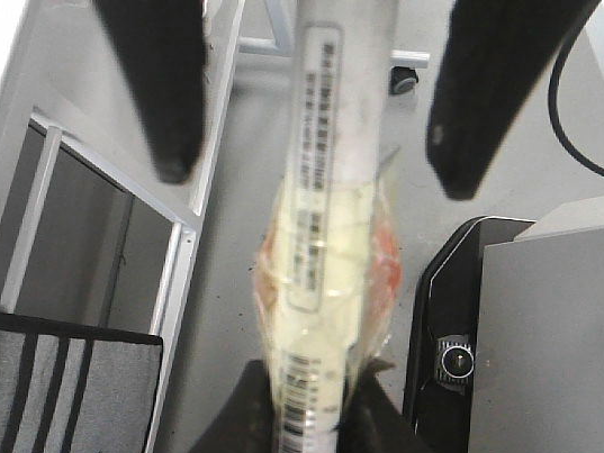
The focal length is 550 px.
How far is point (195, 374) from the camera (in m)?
1.058
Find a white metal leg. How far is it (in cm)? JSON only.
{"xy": [47, 157], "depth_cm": 38.7}
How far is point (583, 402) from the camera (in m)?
0.561
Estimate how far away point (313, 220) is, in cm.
8.3
